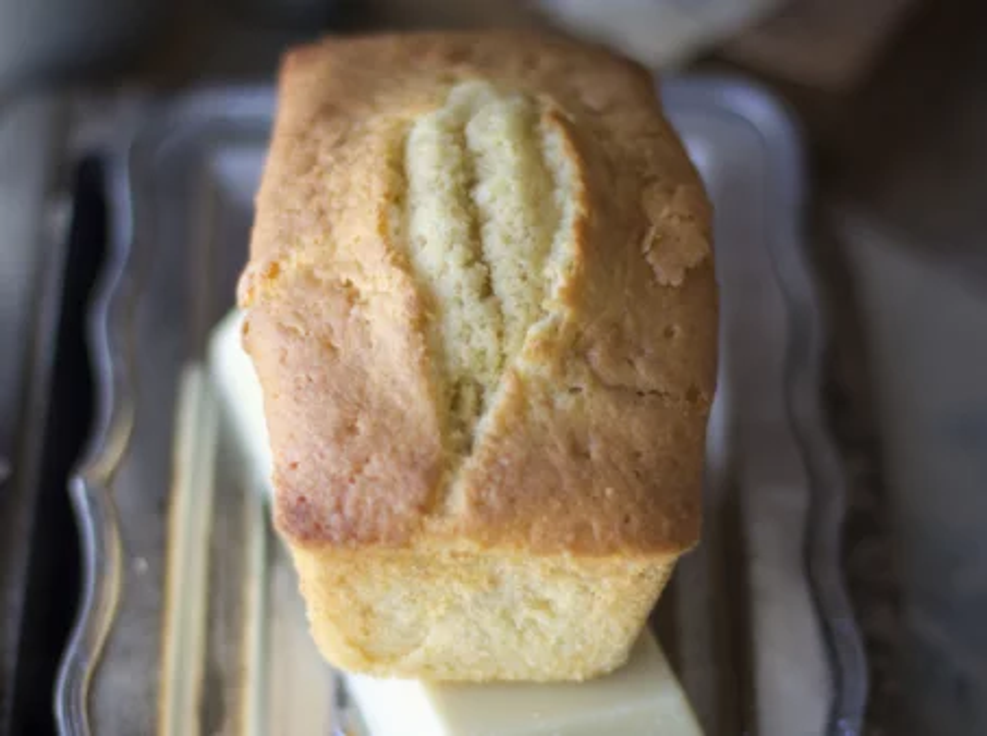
Between the spot at pixel (x=798, y=349) and the loaf cake, the one that comes first in depth is the loaf cake.
The spot at pixel (x=652, y=369) and the loaf cake seen at (x=478, y=351) sit about 41 millimeters from each other.
The 3D distance between the spot at pixel (x=730, y=501) and the spot at pixel (x=506, y=454) comes to 104 millimeters.
Relative to the camera, the spot at pixel (x=652, y=369) sits at a depth of 425 millimeters.
The nearer to the camera, of the spot at pixel (x=506, y=454) and the spot at pixel (x=730, y=501), is the spot at pixel (x=506, y=454).
